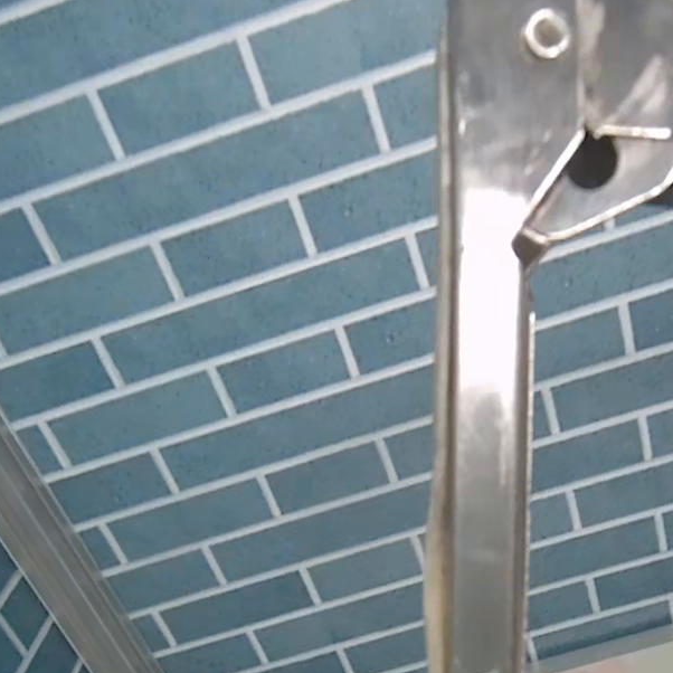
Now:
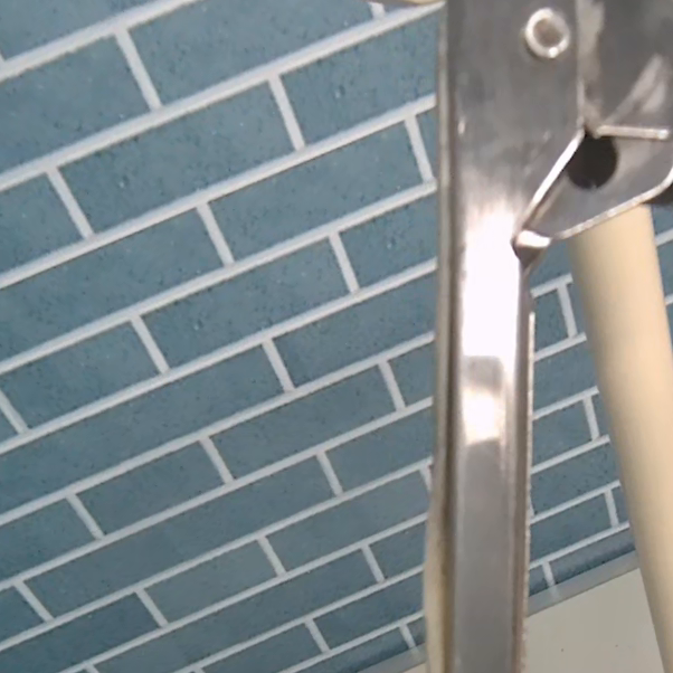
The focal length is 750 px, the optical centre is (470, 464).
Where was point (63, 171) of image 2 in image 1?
[301, 199]
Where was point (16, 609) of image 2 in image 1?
[198, 570]
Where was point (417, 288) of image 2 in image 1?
[584, 325]
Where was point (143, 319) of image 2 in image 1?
[345, 329]
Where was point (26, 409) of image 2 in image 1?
[237, 397]
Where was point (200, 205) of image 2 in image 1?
[408, 235]
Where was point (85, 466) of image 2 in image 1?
[276, 452]
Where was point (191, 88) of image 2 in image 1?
[417, 136]
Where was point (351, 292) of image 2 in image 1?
hidden
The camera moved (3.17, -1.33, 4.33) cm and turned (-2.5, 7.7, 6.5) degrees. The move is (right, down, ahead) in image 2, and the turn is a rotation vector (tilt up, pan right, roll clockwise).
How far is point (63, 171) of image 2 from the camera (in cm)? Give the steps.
Same point in image 1: (301, 199)
Lens distortion: small, but non-square pixels can throw off triangulation
Depth by eye ≈ 40.0 cm
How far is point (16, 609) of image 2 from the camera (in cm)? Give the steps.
Same point in image 1: (198, 570)
Lens distortion: small, but non-square pixels can throw off triangulation
Depth by eye ≈ 51.8 cm
